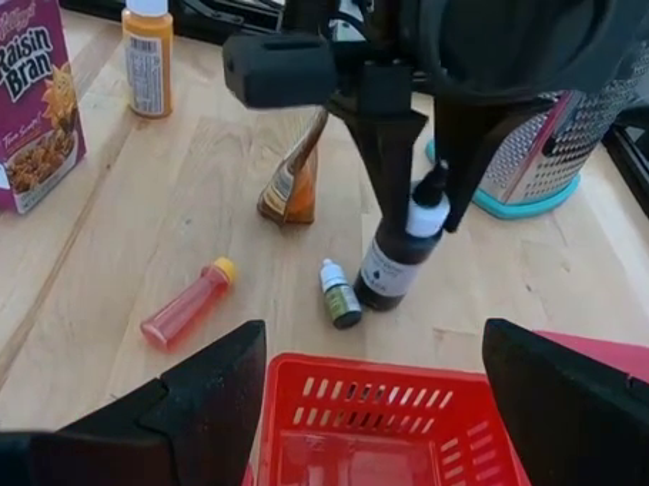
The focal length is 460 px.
Does the direction the gripper faces take it within 0.04 m of the tiny green-capped bottle @ 337,294? Write 1 for yes and 0 for no.
Answer:
0
If the hand keeps moving straight where it points, how far until the fingertips are level with the Raisin Bran carton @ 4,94?
Answer:
That'd be 0.158 m.
Fingertips to the dark bottle @ 400,251, what's the distance?
Answer:
Looks like 0.157 m.
Does the Raisin Bran carton appear on the right-hand side relative to the gripper? Write 1 for yes and 0 for no.
Answer:
0
After a 0.3 m push forward along its pointing axis, is the end effector still shy of the orange-red tube? Write 1 for yes and 0 for no.
Answer:
0
how far is the orange-red tube off the gripper centerline, left or right?
Answer:
Roughly 0.091 m to the left.
How far does the arm still need to advance before the fingertips are even with the tiny green-capped bottle @ 337,294?
Answer:
0.168 m.
